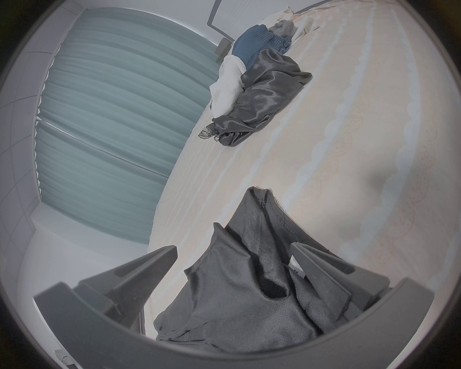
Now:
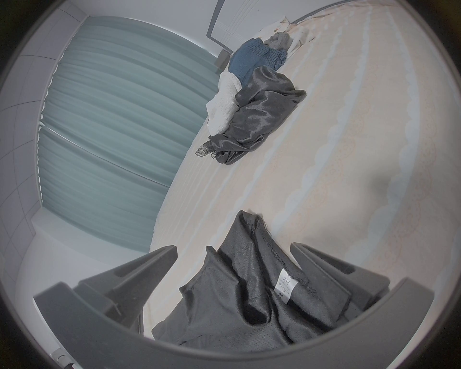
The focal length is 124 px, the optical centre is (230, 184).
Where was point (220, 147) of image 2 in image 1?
[225, 128]
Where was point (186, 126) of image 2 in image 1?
[185, 116]
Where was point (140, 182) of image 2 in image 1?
[138, 173]
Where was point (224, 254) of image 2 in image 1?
[232, 231]
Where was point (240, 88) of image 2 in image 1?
[244, 70]
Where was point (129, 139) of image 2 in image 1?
[128, 129]
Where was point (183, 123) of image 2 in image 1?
[182, 112]
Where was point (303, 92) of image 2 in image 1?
[309, 74]
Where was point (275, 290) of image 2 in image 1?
[290, 265]
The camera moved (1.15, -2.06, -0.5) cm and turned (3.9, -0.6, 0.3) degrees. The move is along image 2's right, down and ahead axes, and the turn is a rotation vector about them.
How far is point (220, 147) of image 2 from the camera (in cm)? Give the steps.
Match in image 1: (225, 128)
Lens distortion: small
Corrected for the turn = (225, 128) rotated by (-3.9, 0.6, -0.3) degrees = (226, 138)
Shift in y = 138 - 147 = -9 px, too small to triangulate
Depth: about 25.6 cm
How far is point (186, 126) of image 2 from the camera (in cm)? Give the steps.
Match in image 1: (185, 116)
Lens distortion: too large to triangulate
Depth: about 133.9 cm
